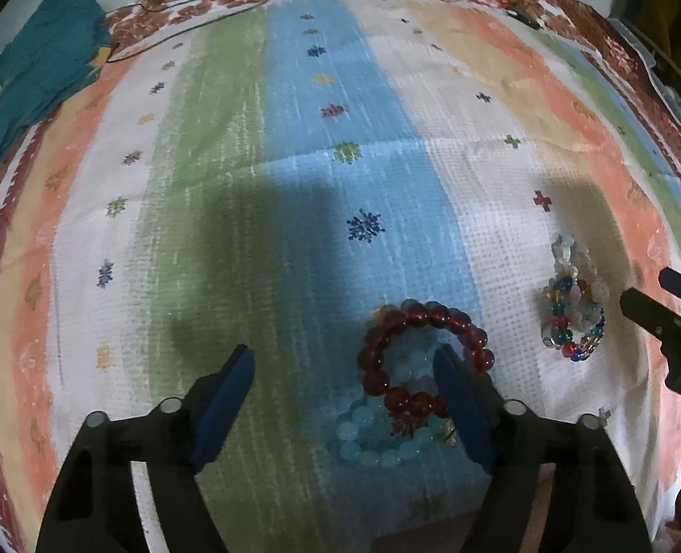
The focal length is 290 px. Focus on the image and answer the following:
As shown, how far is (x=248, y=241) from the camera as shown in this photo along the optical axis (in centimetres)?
17.4

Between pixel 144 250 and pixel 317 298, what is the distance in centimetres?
12.8

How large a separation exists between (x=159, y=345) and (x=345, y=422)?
0.118 m

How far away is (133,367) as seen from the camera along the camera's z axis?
0.141 meters

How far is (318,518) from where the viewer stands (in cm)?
11.7

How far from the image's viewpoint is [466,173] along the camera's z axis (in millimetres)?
189

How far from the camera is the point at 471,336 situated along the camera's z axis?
0.498 ft

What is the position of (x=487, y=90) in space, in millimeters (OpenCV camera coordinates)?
(153, -195, 228)

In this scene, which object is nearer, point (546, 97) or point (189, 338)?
point (189, 338)

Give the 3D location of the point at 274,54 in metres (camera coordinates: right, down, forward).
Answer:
(-0.075, -0.248, 0.248)

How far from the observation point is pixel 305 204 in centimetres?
18.3

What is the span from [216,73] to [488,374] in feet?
1.206

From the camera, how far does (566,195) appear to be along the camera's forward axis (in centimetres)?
18.4

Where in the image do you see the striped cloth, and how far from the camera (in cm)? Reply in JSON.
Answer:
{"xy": [291, 163], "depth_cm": 19.3}

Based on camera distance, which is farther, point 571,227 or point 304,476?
point 571,227

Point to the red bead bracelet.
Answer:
[426,356]

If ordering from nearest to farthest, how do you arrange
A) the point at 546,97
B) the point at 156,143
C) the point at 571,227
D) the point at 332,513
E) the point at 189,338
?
1. the point at 332,513
2. the point at 189,338
3. the point at 571,227
4. the point at 156,143
5. the point at 546,97

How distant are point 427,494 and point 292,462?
7.9cm

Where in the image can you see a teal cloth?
(42, 77)

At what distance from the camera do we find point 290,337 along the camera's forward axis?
0.507 feet

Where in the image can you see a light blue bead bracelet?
(377, 440)
